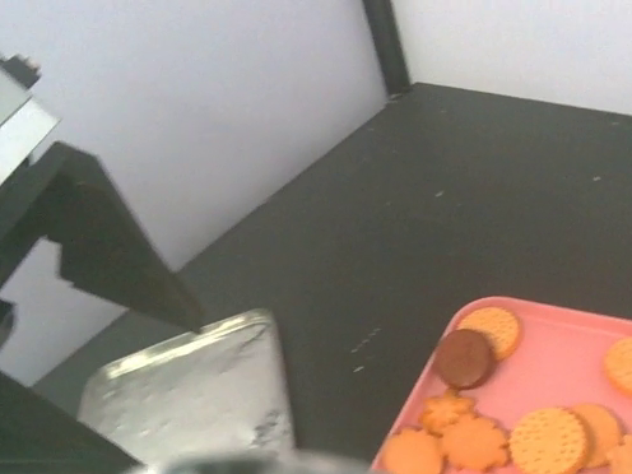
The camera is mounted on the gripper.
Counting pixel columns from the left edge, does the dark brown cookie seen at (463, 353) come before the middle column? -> no
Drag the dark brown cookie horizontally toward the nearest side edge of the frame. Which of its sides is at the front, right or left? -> right
